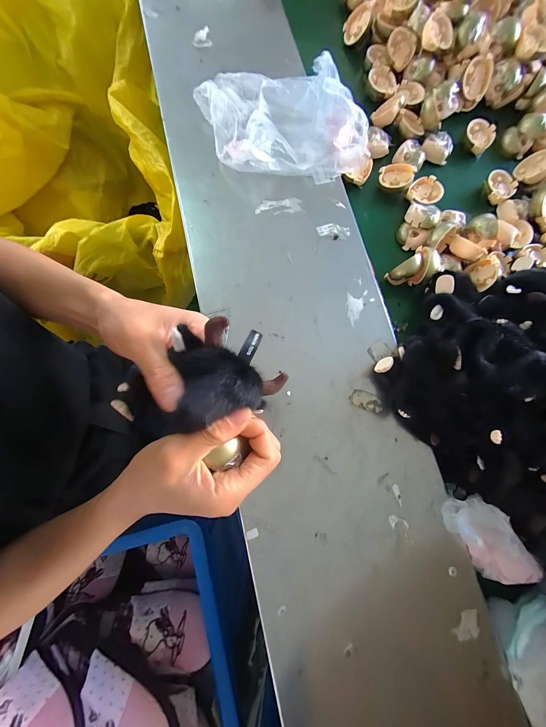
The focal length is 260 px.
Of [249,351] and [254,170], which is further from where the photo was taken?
[254,170]

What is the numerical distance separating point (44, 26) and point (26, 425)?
0.973 metres

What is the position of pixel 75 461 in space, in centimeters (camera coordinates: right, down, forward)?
(-26.3, 13.1, 34.1)

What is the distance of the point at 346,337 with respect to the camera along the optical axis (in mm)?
332

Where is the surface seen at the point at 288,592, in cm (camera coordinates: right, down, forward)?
(1.7, 24.9, 27.7)

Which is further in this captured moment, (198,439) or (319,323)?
(319,323)

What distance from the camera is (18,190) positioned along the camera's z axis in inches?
25.78

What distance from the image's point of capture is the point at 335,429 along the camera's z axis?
31.0 centimetres

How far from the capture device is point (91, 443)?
0.344 metres

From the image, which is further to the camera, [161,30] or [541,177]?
[161,30]

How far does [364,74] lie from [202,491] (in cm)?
67.6

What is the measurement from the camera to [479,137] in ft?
1.366

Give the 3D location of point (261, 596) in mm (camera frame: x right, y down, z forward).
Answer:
(-13, 250, 274)

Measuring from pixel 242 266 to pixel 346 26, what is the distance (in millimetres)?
509

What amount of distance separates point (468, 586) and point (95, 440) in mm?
480

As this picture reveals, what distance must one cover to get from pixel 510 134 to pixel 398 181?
0.701 ft

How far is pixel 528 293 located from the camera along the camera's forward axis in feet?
1.010

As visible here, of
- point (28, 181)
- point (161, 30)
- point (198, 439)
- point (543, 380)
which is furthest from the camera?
point (28, 181)

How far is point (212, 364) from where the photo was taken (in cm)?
17.4

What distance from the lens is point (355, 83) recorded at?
462 millimetres

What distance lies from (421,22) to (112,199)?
85.9 cm

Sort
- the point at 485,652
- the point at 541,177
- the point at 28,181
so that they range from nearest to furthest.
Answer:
the point at 485,652, the point at 541,177, the point at 28,181

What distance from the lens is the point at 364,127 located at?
375 millimetres
